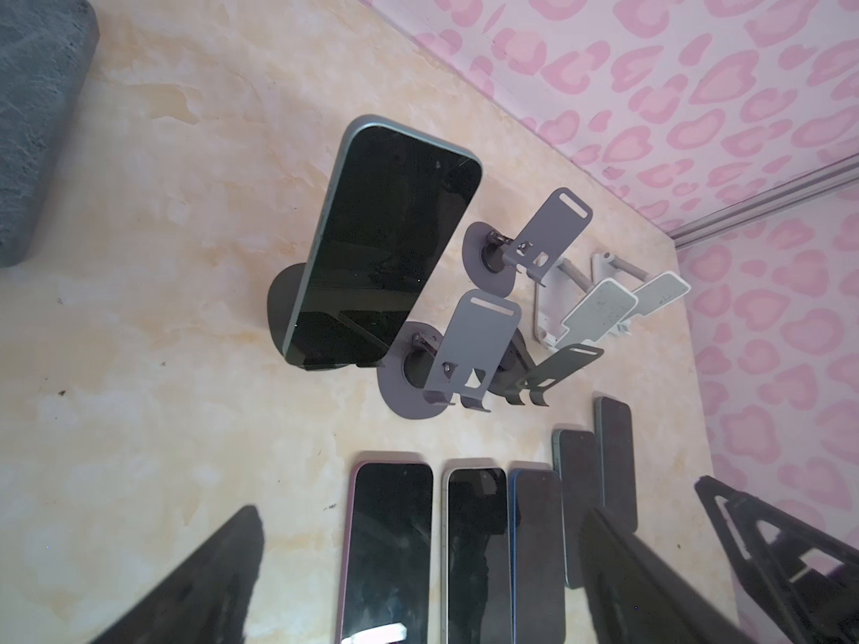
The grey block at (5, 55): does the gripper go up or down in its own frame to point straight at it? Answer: up
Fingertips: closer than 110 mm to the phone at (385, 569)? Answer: no
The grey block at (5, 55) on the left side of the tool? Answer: yes
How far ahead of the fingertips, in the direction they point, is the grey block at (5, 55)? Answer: ~17.0 cm
